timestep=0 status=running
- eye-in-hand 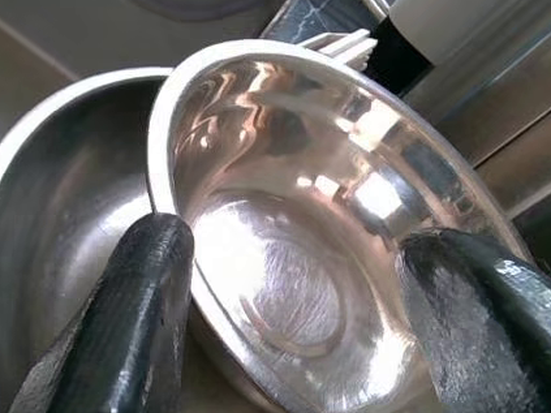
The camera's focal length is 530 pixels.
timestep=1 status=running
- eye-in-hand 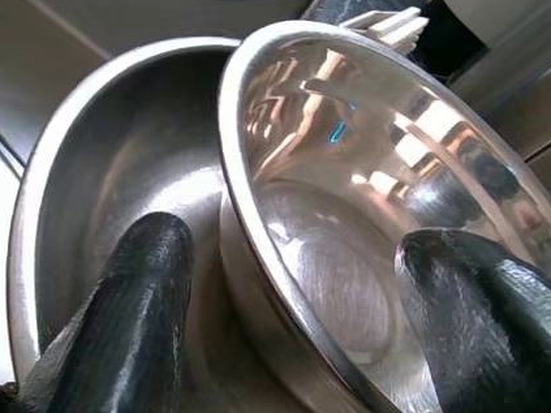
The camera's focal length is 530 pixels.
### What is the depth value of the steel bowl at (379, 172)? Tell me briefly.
Looks like 18.1 cm.

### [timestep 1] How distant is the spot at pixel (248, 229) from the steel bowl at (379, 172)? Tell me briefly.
About 9.7 cm, straight-line.

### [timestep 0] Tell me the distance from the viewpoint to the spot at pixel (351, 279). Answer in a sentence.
Its depth is about 18.3 cm.

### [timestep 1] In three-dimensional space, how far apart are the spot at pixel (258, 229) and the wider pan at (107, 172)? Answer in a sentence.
The distance is about 5.5 cm.

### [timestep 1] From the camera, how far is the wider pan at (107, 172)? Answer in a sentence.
It's about 12.9 cm away.

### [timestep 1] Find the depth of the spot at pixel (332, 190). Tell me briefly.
Looks like 17.9 cm.

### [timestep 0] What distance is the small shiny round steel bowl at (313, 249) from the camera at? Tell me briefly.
18.4 cm or so.

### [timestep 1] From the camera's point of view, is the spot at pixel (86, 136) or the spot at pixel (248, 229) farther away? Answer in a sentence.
The more distant is the spot at pixel (86, 136).

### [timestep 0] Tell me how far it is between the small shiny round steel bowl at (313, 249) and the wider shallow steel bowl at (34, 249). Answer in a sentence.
I'd say 9.5 cm.

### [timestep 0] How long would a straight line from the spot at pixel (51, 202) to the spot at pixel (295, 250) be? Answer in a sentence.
The distance is about 8.4 cm.

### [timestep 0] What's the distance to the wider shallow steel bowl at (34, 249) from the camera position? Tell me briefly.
Maybe 12.1 cm.

